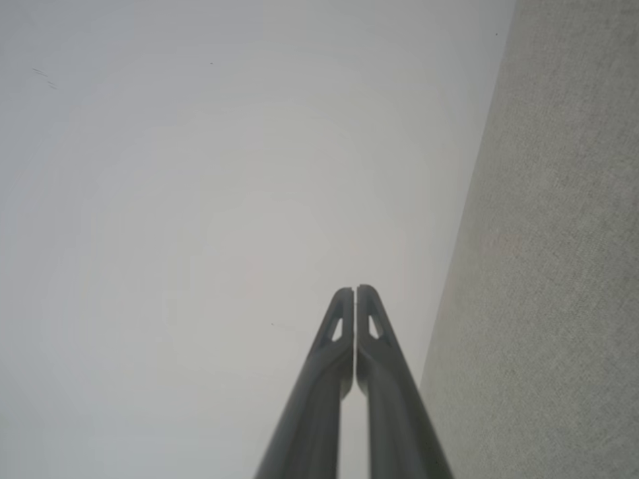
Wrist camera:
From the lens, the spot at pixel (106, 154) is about 0.541m away.
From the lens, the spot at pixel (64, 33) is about 0.472m away.
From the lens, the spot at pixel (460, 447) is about 0.368m away.
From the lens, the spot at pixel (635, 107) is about 0.143m away.
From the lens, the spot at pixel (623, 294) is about 0.148m away.
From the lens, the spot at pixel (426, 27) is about 0.465m away.
